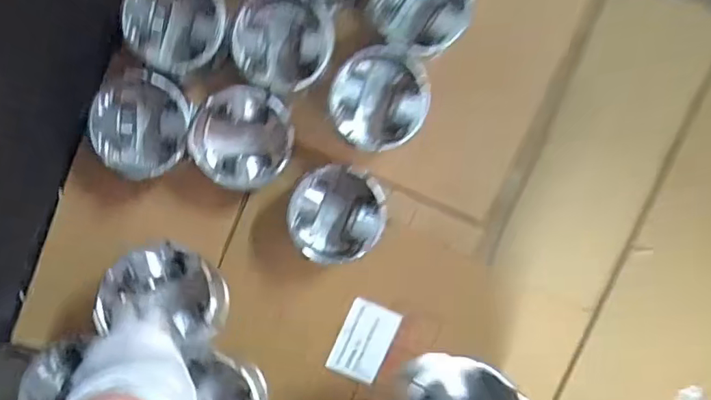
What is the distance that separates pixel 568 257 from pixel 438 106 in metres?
0.24

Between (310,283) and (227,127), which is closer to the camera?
(227,127)

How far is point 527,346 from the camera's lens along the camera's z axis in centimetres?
67.4

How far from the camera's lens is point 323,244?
60.8 cm

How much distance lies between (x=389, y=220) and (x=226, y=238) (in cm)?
19.5

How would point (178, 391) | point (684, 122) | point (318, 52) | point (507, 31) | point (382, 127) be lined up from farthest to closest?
point (507, 31) → point (684, 122) → point (382, 127) → point (318, 52) → point (178, 391)

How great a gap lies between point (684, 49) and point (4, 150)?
0.75 m

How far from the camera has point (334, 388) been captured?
660 mm

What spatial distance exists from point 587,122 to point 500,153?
0.362 ft

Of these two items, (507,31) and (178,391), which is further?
(507,31)

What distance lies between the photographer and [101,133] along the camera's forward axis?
0.54m

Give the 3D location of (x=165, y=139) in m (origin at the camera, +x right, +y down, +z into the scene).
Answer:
(-0.195, -0.062, 0.551)

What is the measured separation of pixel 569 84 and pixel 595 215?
16.1 centimetres

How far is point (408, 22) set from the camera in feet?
1.98

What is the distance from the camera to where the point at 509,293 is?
67.2 centimetres

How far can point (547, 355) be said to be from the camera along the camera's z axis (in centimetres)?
67.7

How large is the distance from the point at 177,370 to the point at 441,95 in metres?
0.44

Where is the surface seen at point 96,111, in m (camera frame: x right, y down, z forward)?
(-0.259, -0.089, 0.535)

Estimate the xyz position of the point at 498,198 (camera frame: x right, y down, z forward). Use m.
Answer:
(0.171, -0.001, 0.663)

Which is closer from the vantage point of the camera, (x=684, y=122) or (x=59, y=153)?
(x=59, y=153)

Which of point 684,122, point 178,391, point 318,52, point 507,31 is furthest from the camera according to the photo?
point 507,31

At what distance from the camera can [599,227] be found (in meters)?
0.68

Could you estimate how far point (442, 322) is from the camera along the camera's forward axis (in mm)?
657
